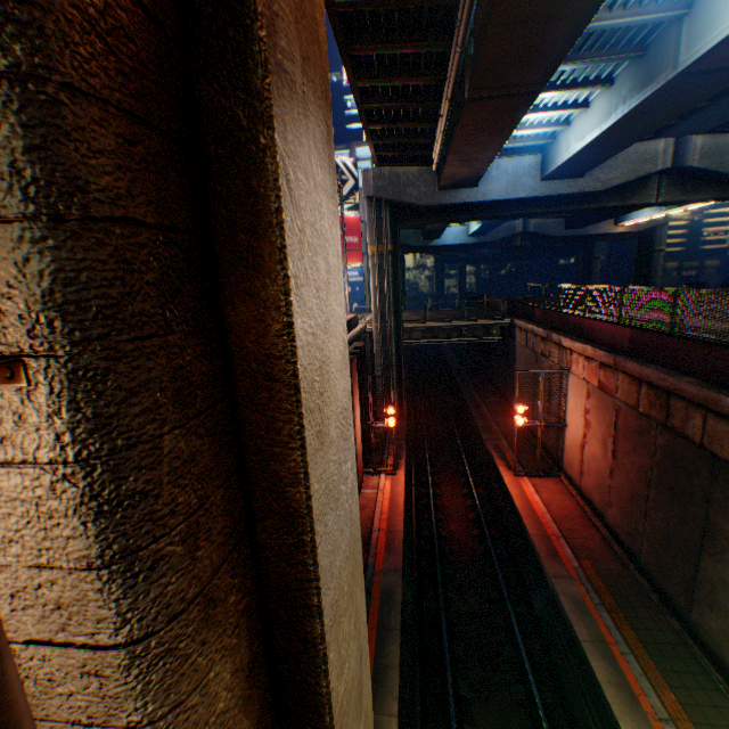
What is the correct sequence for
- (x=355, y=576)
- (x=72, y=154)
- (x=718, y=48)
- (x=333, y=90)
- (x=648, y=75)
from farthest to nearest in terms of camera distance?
(x=333, y=90)
(x=648, y=75)
(x=718, y=48)
(x=355, y=576)
(x=72, y=154)

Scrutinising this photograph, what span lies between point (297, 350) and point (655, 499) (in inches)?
490

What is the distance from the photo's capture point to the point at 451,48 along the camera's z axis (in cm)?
998

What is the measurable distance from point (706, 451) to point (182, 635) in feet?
36.1

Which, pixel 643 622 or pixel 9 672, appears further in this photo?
pixel 643 622

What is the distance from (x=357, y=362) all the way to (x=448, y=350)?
32.0 meters

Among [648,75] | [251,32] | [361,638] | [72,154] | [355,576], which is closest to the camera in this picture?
[72,154]

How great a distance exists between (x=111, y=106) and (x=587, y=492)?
17170 mm

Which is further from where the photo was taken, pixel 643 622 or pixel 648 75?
pixel 648 75

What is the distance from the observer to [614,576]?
10.9 meters

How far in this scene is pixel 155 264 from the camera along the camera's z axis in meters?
1.42

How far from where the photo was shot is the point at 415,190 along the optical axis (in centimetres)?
2052

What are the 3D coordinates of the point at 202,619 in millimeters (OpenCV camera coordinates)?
(-749, 1175, 1682)

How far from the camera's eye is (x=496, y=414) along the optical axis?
80.2 ft

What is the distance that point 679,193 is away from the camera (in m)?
20.2

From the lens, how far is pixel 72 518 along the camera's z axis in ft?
4.29

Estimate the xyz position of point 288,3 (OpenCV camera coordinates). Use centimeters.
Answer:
(-40, -190, 192)

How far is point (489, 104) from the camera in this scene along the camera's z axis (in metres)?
10.6

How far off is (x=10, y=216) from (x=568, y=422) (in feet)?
58.7

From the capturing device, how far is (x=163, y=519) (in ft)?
4.85

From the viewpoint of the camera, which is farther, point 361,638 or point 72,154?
point 361,638

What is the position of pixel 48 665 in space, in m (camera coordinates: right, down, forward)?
(-1.30, 1.24, 1.50)

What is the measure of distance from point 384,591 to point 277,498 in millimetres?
10734
